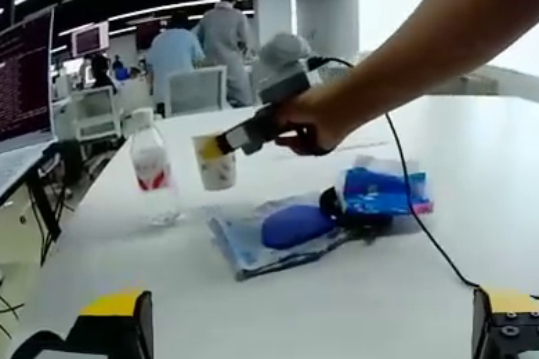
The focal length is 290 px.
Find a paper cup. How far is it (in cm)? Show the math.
Position in the image: (217, 171)
Edges: (198, 165), (235, 158)
Apparent span = √((235 - 198)² + (165 - 158)²) = 38 px
Real span ≈ 5.4 cm
Depth = focal length × real span / apparent span = 290 × 5.4 / 38 = 41.2 cm
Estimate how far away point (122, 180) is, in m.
0.571
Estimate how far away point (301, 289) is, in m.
0.301
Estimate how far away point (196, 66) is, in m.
2.340
